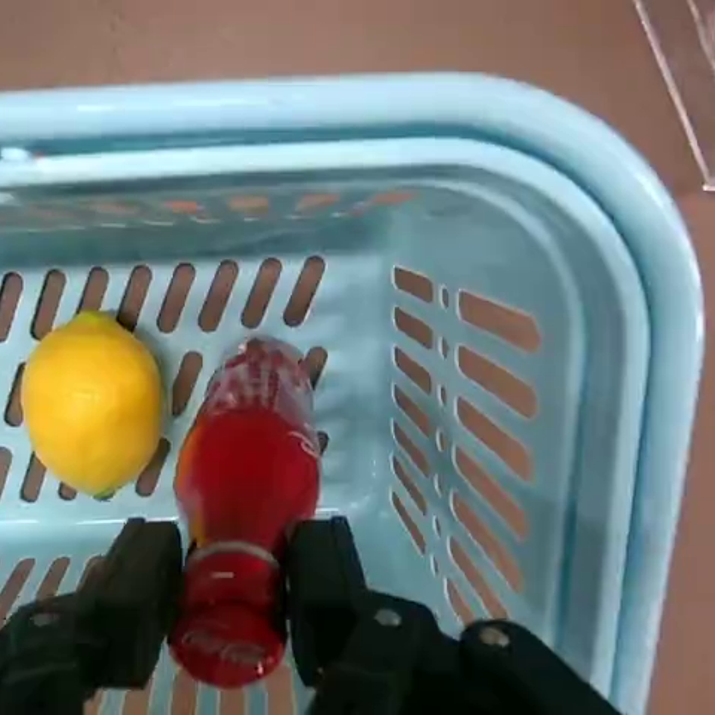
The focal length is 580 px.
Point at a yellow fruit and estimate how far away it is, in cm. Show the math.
Position in the image: (94, 402)
Opposite edges: (37, 348), (150, 460)
Size in the image = sqrt((150 - 37)**2 + (460 - 348)**2) = 159 px
True size ~ 7.3 cm
Distance from the camera = focal length * true size / size in the image = 580 * 7.3 / 159 = 26.6 cm
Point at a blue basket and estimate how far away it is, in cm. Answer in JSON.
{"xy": [626, 298], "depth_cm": 12.0}
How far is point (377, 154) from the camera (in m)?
0.113
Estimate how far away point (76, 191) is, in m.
0.118
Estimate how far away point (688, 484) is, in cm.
32.7
